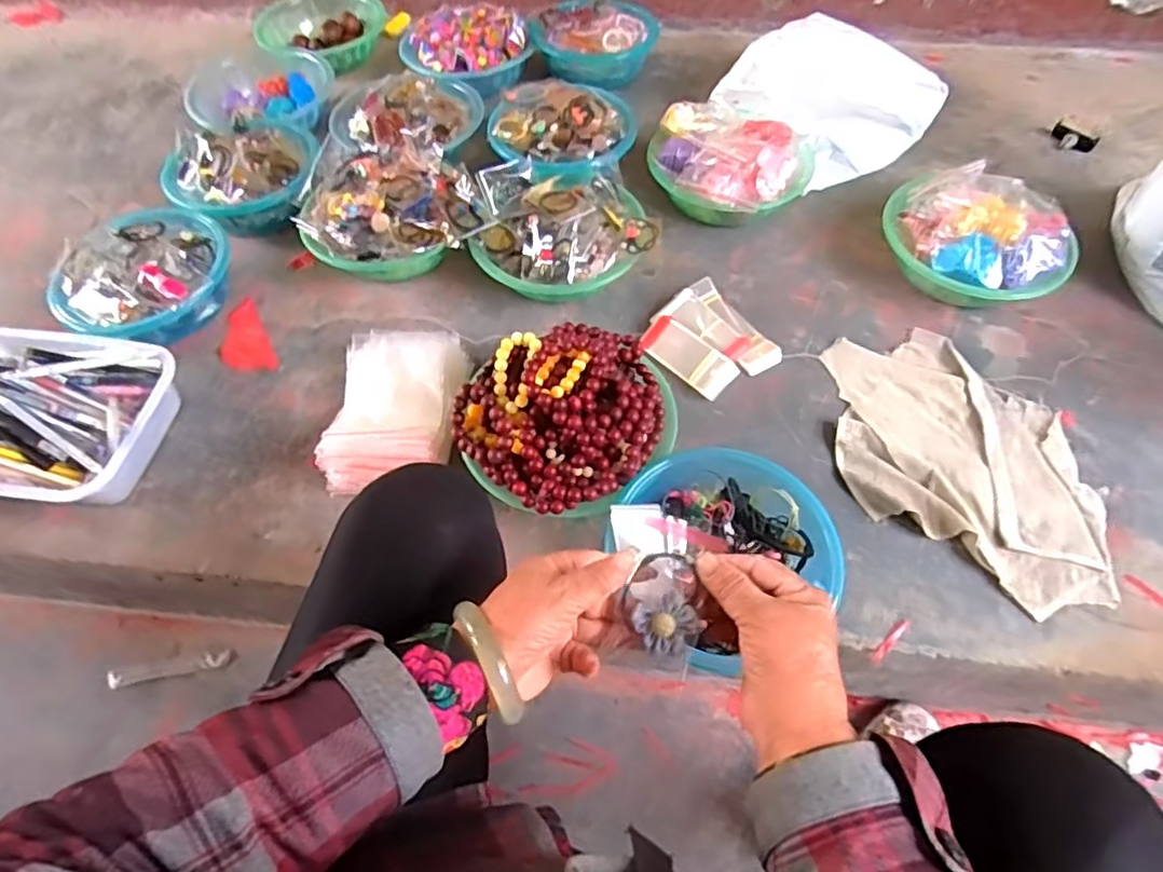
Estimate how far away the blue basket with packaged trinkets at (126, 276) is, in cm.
88.1
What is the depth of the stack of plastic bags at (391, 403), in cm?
78.4
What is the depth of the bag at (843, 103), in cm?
107.6
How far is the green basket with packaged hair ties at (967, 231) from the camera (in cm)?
90.2
